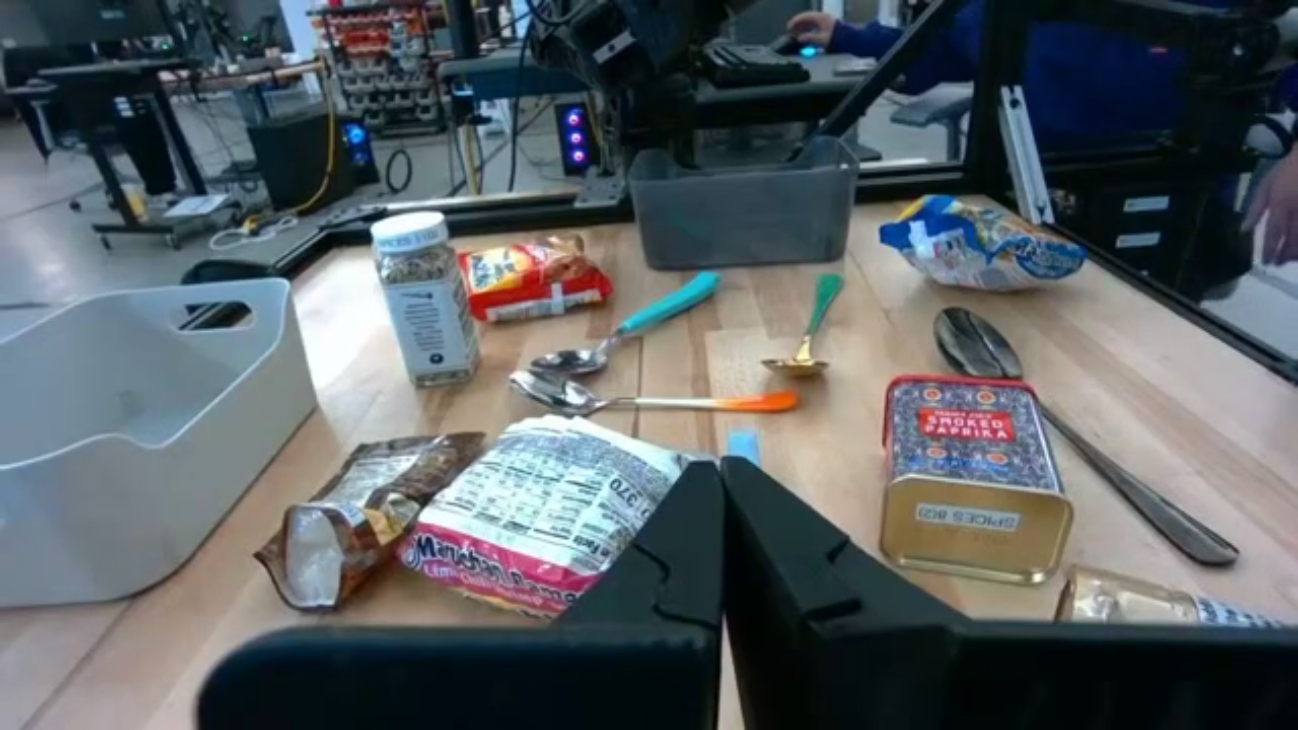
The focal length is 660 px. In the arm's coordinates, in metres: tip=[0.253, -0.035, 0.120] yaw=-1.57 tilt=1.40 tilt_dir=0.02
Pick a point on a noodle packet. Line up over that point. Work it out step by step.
Noodle packet: pixel (532, 530)
Spot straight below the gripper: below the image
Error right in the image ≈ -0.064 m
Error up in the image ≈ 0.095 m
Image right, in the arm's axes = (cos(yaw), sin(yaw)) = (cos(-1.57), sin(-1.57)) = (0.001, -1.000)
Image up, in the arm's axes = (-sin(yaw), cos(yaw)) = (1.000, 0.001)
Move = error right · image right + error up · image up = -0.064 · (0.001, -1.000) + 0.095 · (1.000, 0.001) = (0.095, 0.064) m
New position = tip + move = (0.253, -0.035) + (0.095, 0.064) = (0.348, 0.029) m
Distance to move = √(0.095² + 0.064²) = 0.115 m
Lined up already (within 0.02 m)? 0.115 ≥ 0.02, so no
